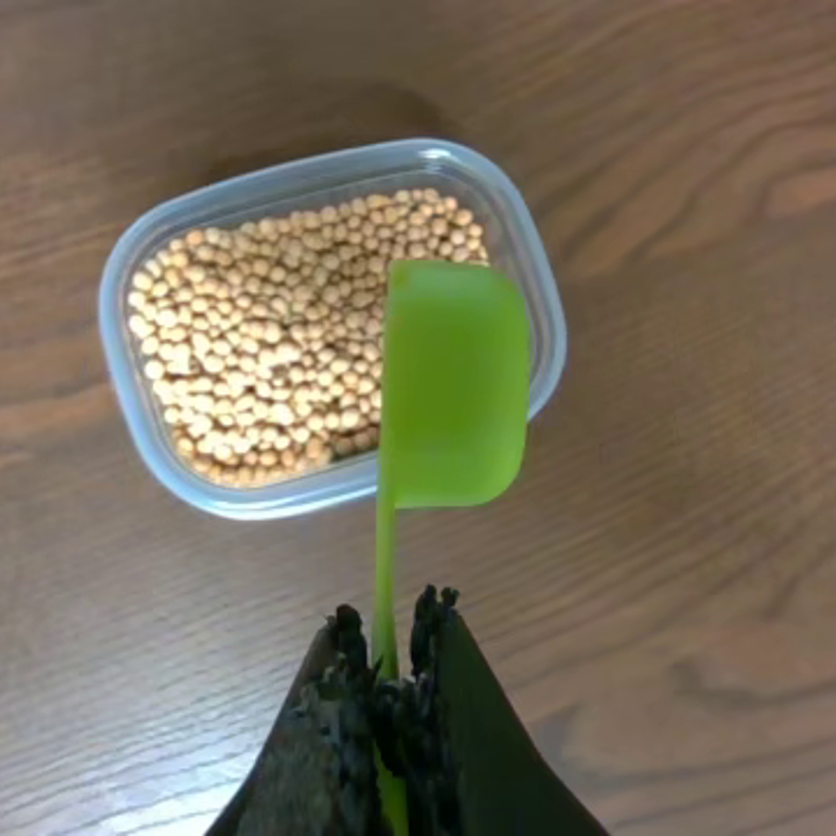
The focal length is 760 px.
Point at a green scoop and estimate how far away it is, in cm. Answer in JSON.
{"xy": [451, 407], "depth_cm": 11.0}
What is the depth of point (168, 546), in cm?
31.8
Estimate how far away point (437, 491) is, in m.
0.110
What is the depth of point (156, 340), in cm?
26.4
